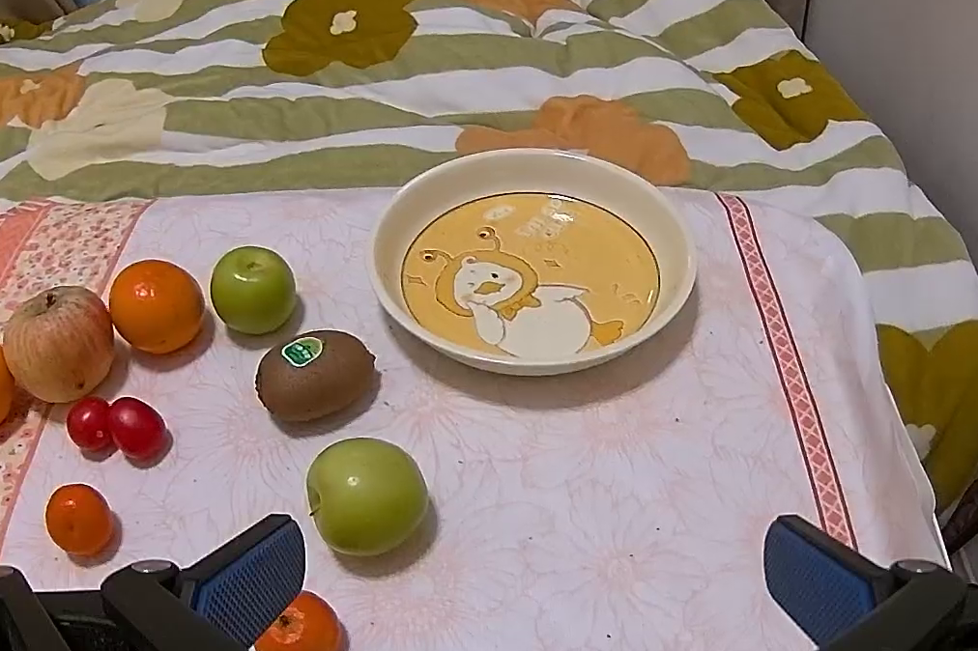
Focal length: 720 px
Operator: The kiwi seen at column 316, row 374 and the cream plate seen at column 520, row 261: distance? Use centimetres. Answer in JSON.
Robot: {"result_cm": 16.0}
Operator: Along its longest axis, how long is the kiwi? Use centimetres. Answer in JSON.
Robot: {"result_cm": 6.4}
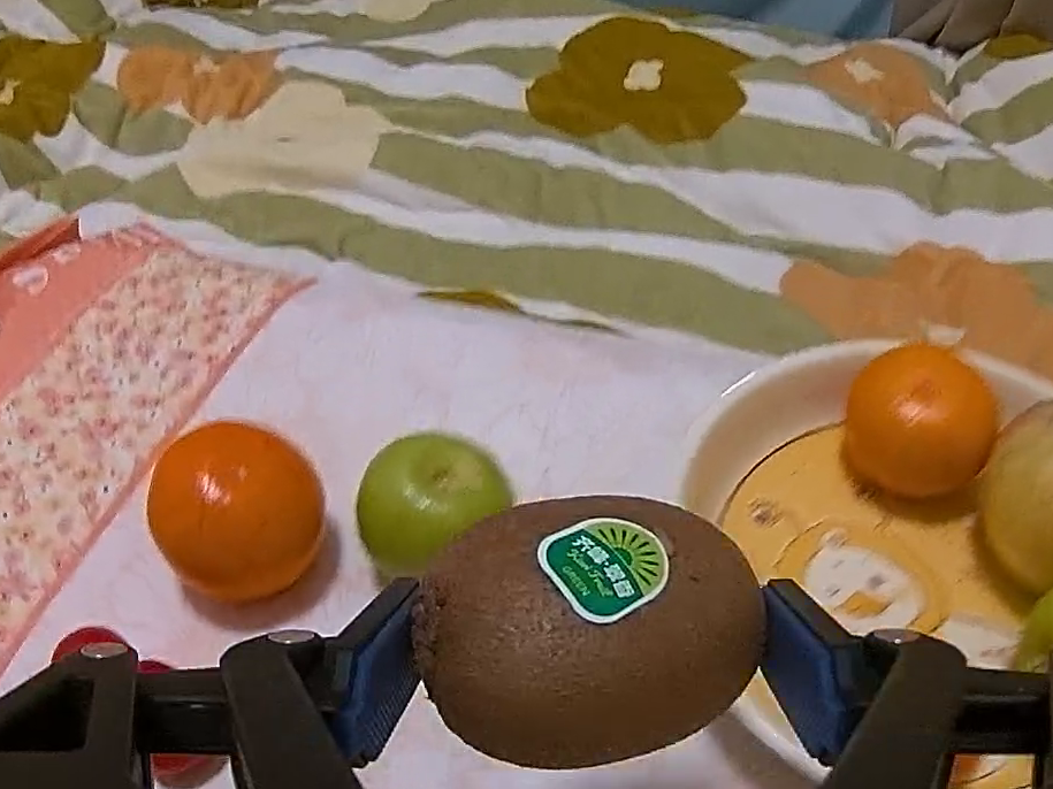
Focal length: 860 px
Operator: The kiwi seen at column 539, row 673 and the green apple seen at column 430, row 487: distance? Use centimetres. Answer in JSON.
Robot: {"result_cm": 15.0}
